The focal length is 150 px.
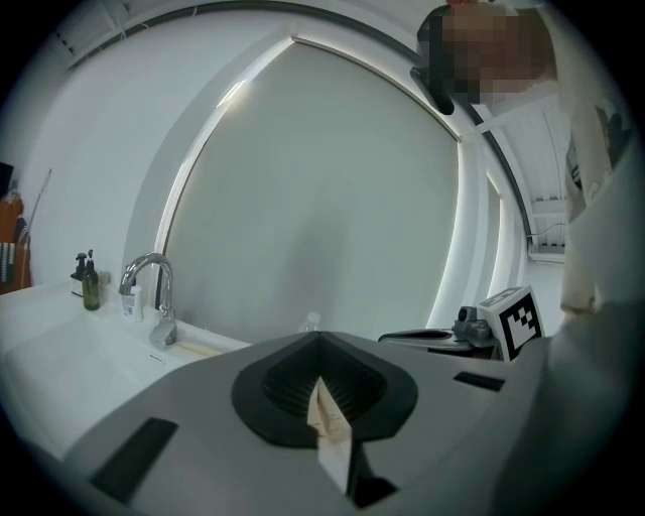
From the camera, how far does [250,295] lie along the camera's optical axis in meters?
0.59

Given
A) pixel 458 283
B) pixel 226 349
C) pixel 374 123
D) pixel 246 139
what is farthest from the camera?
pixel 458 283

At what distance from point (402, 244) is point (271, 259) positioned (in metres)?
0.67

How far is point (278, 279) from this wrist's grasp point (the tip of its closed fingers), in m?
0.54

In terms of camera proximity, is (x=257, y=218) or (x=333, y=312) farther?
(x=333, y=312)

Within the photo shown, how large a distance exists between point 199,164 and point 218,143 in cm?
12.5

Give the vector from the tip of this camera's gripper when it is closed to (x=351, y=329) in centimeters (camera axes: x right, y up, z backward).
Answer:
(14.4, -31.3, -62.0)

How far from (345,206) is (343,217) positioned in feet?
0.17

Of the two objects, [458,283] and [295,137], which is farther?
[458,283]

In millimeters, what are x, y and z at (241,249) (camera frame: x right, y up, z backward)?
(-322, 33, -572)

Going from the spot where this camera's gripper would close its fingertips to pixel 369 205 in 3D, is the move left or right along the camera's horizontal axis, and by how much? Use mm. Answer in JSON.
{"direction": "right", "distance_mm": 223}

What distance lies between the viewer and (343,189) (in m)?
0.66

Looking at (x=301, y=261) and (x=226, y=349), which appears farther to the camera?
(x=301, y=261)

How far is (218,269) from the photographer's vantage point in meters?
0.56

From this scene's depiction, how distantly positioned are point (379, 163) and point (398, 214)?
11.21 inches

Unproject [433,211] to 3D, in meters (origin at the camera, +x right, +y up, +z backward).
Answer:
(0.712, 0.296, -0.816)

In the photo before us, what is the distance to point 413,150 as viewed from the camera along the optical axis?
0.75 meters

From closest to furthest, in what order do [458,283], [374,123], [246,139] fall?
[246,139], [374,123], [458,283]

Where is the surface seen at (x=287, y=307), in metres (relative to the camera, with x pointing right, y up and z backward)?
(-0.147, -0.220, -0.639)

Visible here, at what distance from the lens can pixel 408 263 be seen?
0.79 meters

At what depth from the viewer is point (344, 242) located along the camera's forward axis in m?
0.68

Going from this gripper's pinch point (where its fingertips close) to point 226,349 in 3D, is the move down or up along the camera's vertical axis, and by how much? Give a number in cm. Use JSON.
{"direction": "down", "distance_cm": 20.4}

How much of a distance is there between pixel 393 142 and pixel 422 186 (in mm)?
316

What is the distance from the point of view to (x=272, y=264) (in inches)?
23.94

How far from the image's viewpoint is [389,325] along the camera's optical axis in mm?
794

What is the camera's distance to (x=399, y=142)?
28.25 inches

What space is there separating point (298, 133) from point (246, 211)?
43.2 cm
